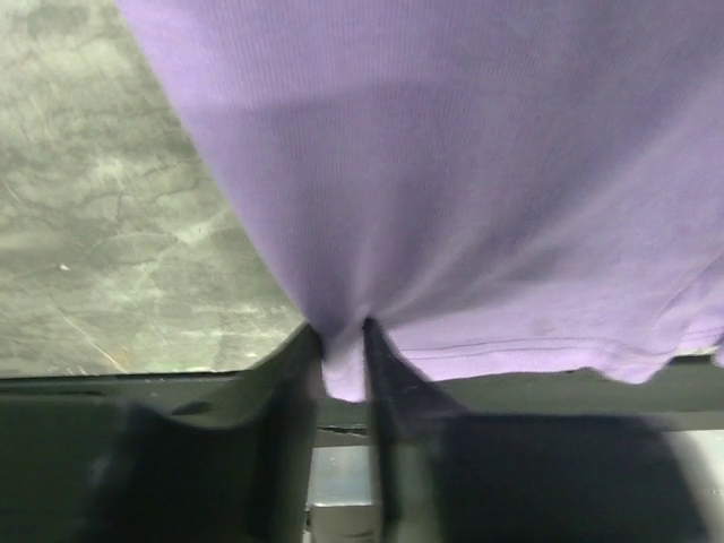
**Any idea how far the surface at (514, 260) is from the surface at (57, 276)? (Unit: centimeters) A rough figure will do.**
13 centimeters.

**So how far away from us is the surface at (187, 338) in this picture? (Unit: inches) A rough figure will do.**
6 inches.

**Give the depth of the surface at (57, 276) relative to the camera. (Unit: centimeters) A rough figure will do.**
12 centimeters.

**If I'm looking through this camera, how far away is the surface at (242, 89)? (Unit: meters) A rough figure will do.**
0.07 meters.

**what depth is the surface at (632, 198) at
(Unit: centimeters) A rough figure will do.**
10 centimeters.

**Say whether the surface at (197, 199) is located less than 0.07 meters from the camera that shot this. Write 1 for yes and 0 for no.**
0

